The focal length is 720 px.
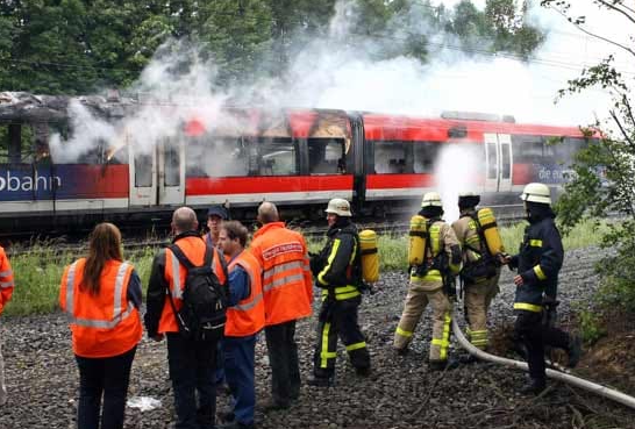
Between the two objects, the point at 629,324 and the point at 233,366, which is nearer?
the point at 233,366

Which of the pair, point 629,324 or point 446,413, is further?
point 629,324

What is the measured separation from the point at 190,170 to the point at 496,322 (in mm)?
9290

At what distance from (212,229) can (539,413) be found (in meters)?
3.03

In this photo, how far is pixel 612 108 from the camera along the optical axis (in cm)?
682

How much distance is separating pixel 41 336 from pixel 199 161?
8334 mm

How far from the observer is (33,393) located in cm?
610

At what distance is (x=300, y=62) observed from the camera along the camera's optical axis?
28673 millimetres

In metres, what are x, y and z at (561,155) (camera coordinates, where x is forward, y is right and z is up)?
(23.48, 7.98, 1.94)

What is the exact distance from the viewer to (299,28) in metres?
38.3

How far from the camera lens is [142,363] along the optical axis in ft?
22.7

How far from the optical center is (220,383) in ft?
20.4

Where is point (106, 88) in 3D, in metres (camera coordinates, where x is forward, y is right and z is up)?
(27.22, -7.97, 4.74)

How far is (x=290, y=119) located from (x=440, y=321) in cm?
1130

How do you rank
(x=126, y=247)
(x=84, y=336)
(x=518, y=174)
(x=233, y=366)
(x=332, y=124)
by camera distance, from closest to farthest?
(x=84, y=336)
(x=233, y=366)
(x=126, y=247)
(x=332, y=124)
(x=518, y=174)

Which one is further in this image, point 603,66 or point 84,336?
point 603,66

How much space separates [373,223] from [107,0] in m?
17.2

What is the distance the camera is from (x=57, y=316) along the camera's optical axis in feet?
29.7

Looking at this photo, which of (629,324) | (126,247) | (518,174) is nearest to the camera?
(629,324)

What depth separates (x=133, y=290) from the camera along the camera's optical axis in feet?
15.0

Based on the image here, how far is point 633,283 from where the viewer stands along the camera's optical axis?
6.27 metres

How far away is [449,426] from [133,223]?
41.8 feet

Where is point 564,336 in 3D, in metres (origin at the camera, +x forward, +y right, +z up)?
(5.70, 1.96, -0.97)
